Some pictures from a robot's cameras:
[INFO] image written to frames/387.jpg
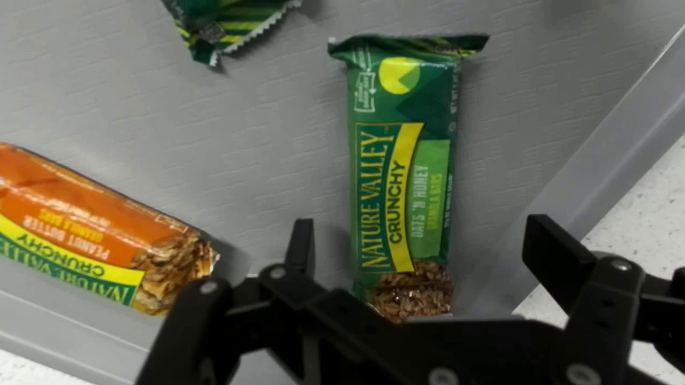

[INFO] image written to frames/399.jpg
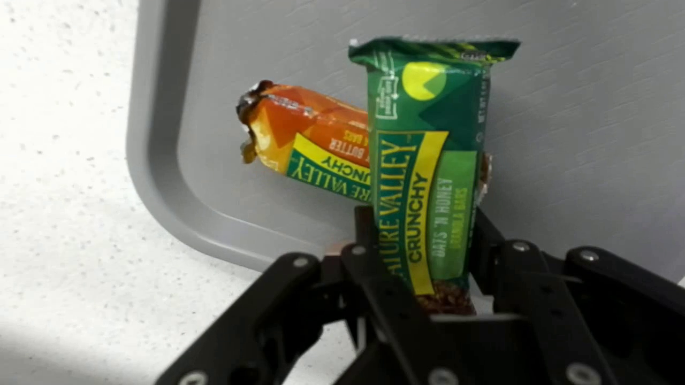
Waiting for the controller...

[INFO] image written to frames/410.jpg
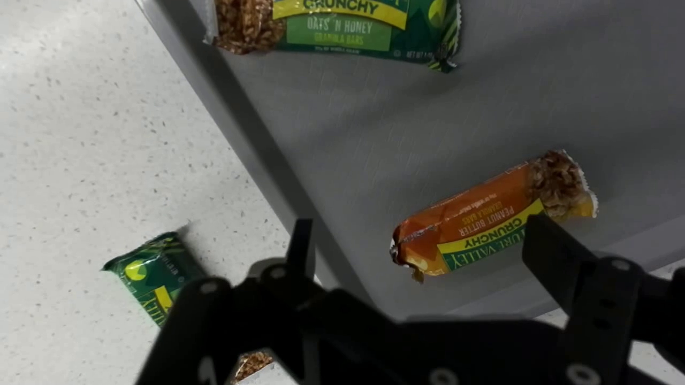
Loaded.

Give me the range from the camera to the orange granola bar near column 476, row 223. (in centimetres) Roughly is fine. 24 cm.
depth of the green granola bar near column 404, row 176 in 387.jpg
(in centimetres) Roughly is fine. 15 cm.
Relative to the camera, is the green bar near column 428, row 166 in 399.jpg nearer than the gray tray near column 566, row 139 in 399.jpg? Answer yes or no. Yes.
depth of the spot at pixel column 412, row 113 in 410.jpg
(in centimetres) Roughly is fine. 24 cm.
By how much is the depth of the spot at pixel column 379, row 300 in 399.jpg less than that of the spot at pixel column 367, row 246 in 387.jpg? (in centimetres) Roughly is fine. 7 cm.
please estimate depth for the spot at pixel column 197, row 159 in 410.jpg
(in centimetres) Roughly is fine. 25 cm.
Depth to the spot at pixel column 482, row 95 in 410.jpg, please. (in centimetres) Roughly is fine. 23 cm.
